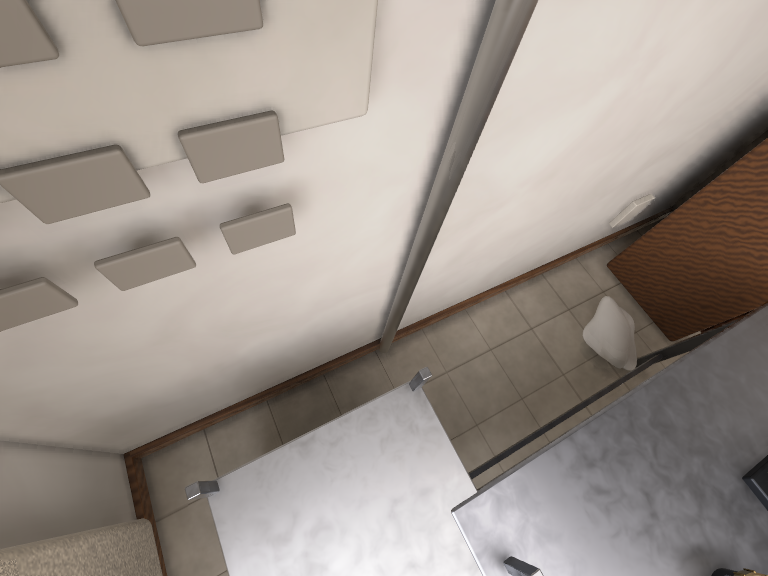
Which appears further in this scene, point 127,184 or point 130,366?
point 130,366

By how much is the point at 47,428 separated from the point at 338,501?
0.867m

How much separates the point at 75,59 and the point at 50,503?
4.311 feet

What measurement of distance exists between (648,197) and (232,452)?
2492mm

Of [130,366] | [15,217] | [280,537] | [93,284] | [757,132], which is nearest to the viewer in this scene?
[15,217]

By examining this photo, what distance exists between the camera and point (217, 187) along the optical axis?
62.2 cm

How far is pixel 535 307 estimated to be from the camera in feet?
7.365

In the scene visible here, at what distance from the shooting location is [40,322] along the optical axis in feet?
2.278

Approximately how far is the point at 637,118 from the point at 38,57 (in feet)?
4.661

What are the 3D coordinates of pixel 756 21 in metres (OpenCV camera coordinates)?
(1.007, -0.720, 0.997)

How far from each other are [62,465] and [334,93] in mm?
1453

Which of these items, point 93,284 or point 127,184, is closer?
point 127,184

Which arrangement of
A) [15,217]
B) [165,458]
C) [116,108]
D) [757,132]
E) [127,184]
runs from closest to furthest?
[116,108]
[127,184]
[15,217]
[165,458]
[757,132]

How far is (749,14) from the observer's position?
95.1 cm

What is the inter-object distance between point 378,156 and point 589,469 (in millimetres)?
1064

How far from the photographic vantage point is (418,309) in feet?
5.990

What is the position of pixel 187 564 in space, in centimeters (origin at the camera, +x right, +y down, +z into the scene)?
(-79.8, 112.3, 149.9)

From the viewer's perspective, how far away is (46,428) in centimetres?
105.9

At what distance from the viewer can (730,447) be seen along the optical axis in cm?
116.6

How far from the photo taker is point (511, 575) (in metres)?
0.943

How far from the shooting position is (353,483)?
999 millimetres

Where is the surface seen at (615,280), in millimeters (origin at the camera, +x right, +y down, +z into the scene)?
(1512, -49, 2411)
